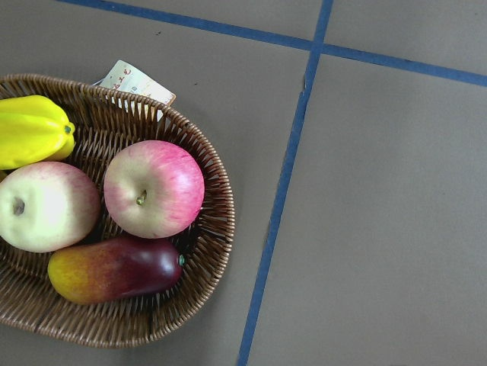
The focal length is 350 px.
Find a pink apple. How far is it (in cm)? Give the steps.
Position in the image: (154, 183)
Edge pixels: (104, 189), (204, 189)
Size in the image = 204 − 104 = 100 px
True size ≈ 7.9 cm
Distance = focal length × true size ÷ size in the image = 350 × 7.9 ÷ 100 = 27.6 cm
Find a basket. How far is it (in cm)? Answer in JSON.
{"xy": [112, 120], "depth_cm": 33.9}
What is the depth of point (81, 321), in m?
0.327
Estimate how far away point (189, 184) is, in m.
0.280
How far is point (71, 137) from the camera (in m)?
0.327
